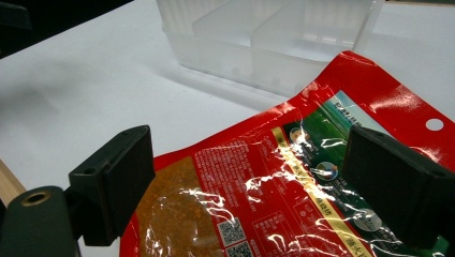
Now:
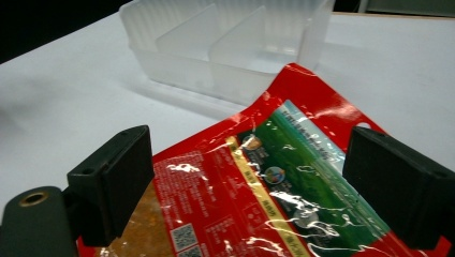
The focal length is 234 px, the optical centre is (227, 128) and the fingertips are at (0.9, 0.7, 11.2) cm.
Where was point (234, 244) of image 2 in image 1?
[286, 243]
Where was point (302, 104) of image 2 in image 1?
[357, 96]
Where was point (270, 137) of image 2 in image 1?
[320, 130]
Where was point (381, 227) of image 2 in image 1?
out of view
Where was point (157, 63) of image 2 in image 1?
[191, 48]
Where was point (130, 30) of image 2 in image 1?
[164, 12]
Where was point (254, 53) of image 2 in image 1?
[292, 41]
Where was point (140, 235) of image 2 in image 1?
[185, 226]
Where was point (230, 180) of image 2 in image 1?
[277, 174]
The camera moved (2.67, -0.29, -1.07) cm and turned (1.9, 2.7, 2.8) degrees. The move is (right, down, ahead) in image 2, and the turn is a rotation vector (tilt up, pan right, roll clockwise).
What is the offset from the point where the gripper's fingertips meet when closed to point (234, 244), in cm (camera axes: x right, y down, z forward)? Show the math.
In image 1: (286, 243)
Lens distortion: small
Without the rotation = (286, 243) rotated by (-1.9, -2.7, -2.8) degrees = (281, 249)
Shift in x = 281 - 234 = 47 px
Pixels from centre = 281 - 227 = 54 px
Depth = (focal length * move right - pixels from centre * move ahead) / shift = (234 * 2.67 - 54 * (-1.07)) / 47 = (624.78 - (-57.78)) / 47 = 682.56 / 47 = 14.5 cm
Right of the camera = (x - centre x) * depth / focal length = (234 - 227) * 14.5 / 234 = 0.4 cm
Down from the camera = (y - centre y) * depth / focal length = (244 - 128) * 14.5 / 234 = 7.2 cm
From the fingertips = (right, down, depth) - fingertips = (0.4, 7.2, 14.5) - (0.9, 0.7, 11.2) = (-0.5, 6.5, 3.3) cm
Between the fingers? no
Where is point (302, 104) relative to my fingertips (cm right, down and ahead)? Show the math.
In image 1: (357, 96)
Lens distortion: small
Without the rotation = (357, 96) rotated by (-1.9, -2.7, -2.8) degrees = (341, 99)
Shift in x = 341 - 302 = 39 px
Pixels from centre = 341 - 227 = 114 px
Depth = (focal length * move right - pixels from centre * move ahead) / shift = (234 * 2.67 - 114 * (-1.07)) / 39 = (624.78 - (-121.98)) / 39 = 746.76 / 39 = 19.1 cm
Right of the camera = (x - centre x) * depth / focal length = (302 - 227) * 19.1 / 234 = 6.1 cm
Down from the camera = (y - centre y) * depth / focal length = (104 - 128) * 19.1 / 234 = -2.0 cm
From the fingertips = (right, down, depth) - fingertips = (6.1, -2.0, 19.1) - (0.9, 0.7, 11.2) = (5.2, -2.7, 7.9) cm
Between the fingers? no
